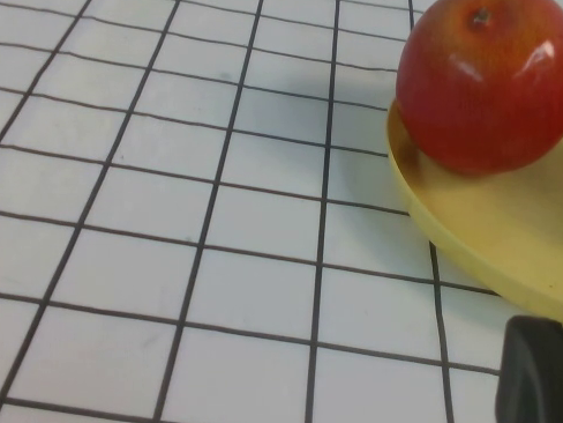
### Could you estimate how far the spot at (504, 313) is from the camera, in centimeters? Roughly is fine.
27 centimeters

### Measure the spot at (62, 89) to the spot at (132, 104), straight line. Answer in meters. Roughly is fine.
0.03 meters

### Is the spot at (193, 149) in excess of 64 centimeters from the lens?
nope

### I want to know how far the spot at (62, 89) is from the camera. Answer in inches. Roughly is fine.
14 inches

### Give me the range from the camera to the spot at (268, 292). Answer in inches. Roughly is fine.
11 inches

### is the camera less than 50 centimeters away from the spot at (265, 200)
yep

